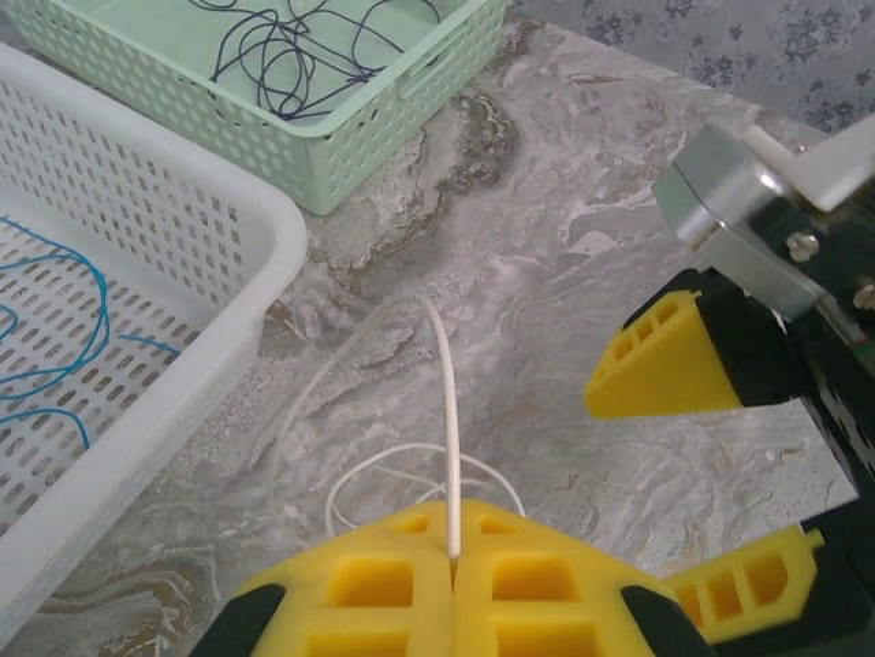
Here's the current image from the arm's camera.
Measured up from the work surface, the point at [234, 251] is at 0.07 m.
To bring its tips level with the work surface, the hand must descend 0.19 m.
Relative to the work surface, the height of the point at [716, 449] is 0.00 m.
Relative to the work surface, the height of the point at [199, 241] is 0.06 m.
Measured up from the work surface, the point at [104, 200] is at 0.05 m.
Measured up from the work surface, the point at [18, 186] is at 0.02 m.
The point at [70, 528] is 0.11 m above the work surface.
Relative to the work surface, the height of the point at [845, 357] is 0.17 m.
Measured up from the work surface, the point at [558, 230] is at 0.00 m.
